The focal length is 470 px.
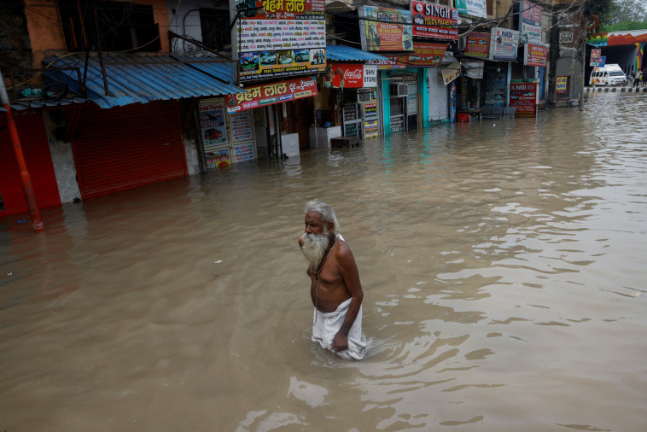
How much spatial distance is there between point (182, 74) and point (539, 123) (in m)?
17.1

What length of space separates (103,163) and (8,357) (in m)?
7.68

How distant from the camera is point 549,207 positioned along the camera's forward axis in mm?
7965

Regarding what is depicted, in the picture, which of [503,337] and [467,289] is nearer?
[503,337]

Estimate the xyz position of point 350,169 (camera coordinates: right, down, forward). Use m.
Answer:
(0.72, -1.24, 12.49)

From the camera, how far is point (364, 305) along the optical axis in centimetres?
499

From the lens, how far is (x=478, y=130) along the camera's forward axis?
20469mm

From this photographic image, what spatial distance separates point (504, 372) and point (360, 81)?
14272 millimetres

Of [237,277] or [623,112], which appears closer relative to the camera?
[237,277]

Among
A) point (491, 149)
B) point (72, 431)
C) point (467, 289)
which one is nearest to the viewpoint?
point (72, 431)

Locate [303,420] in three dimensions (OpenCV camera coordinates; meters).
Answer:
(-0.14, 1.44, 3.30)

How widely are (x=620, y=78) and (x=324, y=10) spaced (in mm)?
43489

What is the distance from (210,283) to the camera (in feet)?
18.7

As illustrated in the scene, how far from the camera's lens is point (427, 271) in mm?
5719

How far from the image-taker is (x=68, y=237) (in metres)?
7.76

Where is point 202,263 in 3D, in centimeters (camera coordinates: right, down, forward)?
(-163, 64, 632)

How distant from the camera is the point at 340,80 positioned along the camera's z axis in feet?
52.1

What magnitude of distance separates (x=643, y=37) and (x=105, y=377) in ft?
188

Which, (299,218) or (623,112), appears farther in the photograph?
(623,112)

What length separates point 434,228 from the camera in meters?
7.23

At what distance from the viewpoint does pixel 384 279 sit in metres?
5.59

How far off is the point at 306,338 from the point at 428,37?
755 inches

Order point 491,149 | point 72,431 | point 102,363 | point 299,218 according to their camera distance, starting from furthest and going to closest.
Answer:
point 491,149, point 299,218, point 102,363, point 72,431
